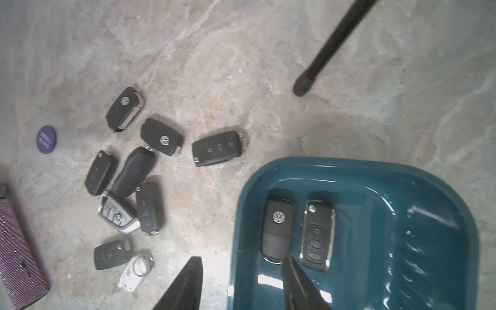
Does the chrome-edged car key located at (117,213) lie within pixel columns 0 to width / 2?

Yes

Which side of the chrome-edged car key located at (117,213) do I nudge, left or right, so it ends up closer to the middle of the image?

Left

